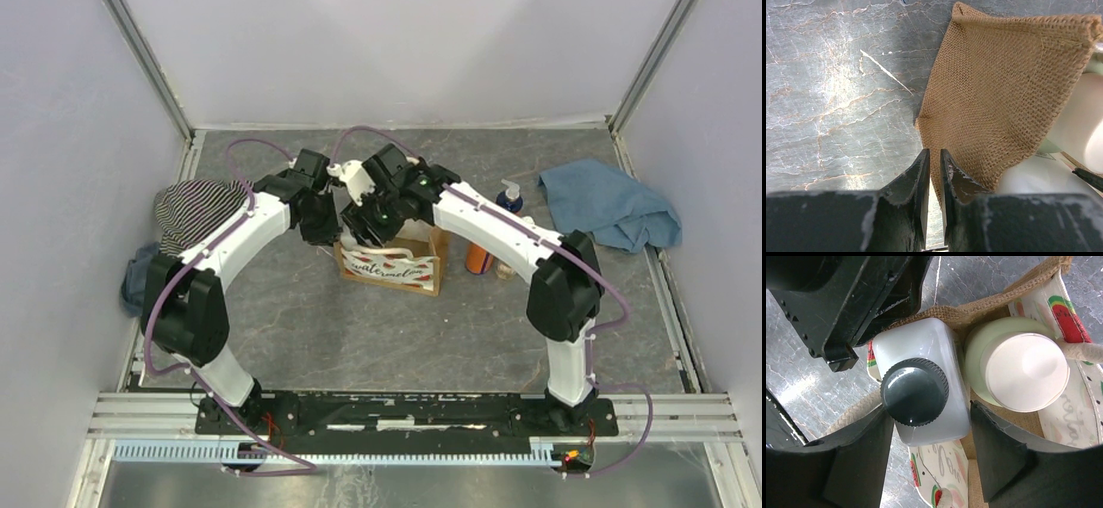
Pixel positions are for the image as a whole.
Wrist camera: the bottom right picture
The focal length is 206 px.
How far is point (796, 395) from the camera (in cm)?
32.3
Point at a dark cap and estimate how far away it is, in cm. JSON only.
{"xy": [918, 387], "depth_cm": 10.7}
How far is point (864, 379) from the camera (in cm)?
30.1
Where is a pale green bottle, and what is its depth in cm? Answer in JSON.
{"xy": [1019, 368], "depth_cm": 11.8}
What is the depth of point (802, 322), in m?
0.085
